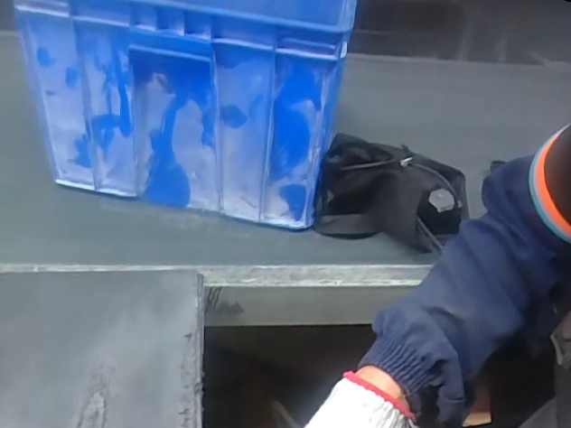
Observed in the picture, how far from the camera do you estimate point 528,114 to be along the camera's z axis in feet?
2.64

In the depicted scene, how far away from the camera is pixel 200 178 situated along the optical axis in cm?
65.8

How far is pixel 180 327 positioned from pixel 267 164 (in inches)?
8.79

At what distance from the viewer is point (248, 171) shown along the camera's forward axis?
637mm

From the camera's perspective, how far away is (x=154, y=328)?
53.1cm

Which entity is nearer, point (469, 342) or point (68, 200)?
point (469, 342)

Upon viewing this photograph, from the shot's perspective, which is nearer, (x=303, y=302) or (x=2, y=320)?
(x=2, y=320)

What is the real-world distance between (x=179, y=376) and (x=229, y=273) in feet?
0.50

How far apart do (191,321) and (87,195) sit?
269mm

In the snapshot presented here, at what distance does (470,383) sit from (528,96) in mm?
600

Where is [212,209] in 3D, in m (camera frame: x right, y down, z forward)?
(-0.098, -0.007, 0.680)

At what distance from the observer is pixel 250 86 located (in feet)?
1.80

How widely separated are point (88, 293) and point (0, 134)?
0.55 meters

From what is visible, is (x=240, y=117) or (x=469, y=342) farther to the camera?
(x=240, y=117)

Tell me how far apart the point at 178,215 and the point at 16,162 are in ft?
1.69

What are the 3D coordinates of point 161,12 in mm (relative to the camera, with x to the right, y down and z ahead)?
(-120, -196, 489)

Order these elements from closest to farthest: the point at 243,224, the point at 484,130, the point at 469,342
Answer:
1. the point at 469,342
2. the point at 243,224
3. the point at 484,130

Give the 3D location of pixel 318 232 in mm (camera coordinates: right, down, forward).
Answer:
(44, 25, 670)

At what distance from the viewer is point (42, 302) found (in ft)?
1.76

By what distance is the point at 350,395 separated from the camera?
336mm

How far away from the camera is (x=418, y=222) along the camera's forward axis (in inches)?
25.49

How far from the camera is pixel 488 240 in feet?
1.25

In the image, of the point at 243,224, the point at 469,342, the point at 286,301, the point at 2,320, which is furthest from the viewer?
the point at 243,224
